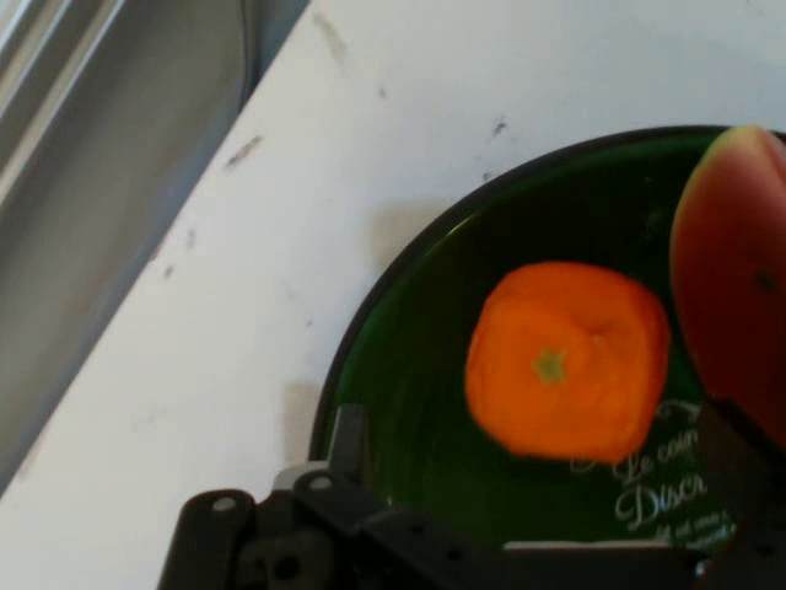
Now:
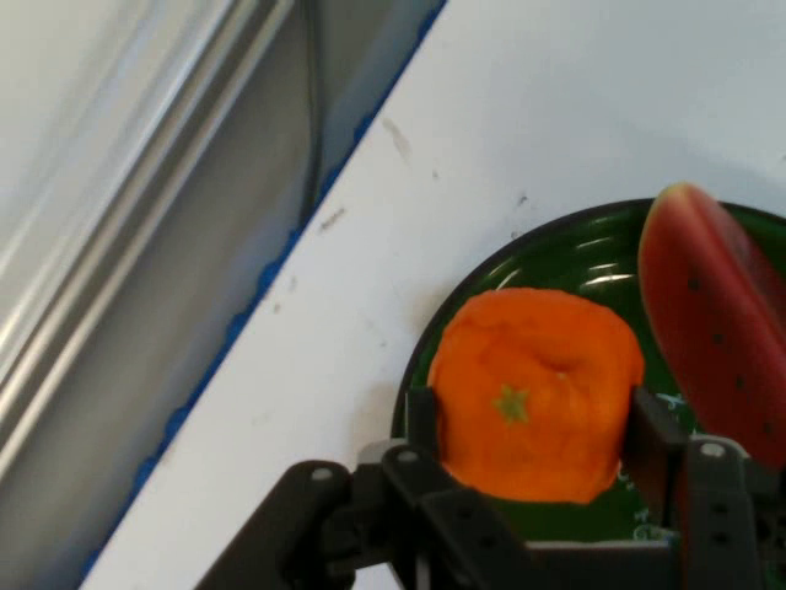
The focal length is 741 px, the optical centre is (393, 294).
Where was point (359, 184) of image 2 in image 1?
[279, 104]
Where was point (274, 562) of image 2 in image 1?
on the gripper
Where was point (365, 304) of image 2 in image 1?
[286, 268]
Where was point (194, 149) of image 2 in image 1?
[71, 58]
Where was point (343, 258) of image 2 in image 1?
[257, 206]
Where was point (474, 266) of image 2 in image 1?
[434, 218]
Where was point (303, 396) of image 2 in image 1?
[204, 390]
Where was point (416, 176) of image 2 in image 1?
[357, 93]
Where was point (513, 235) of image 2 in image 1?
[487, 176]
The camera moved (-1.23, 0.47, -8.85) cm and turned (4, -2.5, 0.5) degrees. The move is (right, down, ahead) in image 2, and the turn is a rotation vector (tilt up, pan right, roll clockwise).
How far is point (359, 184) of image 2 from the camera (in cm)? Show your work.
In image 1: (279, 104)
Lens distortion: small
Without the rotation = (279, 104) rotated by (-4, 2.5, -0.5) degrees = (312, 160)
Disparity in x = 312 - 359 = -47 px
Pixels from centre = 312 - 393 = -81 px
Depth = (focal length * move right - pixels from centre * move ahead) / disparity = (741 * (-1.23) - (-81) * (-8.85)) / (-47) = (-911.43 - 716.85) / (-47) = -1628.28 / (-47) = 34.6 cm
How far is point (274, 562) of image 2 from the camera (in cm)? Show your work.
In image 1: it moves with the camera, so can't triangulate
Estimated depth ≈ 10.7 cm
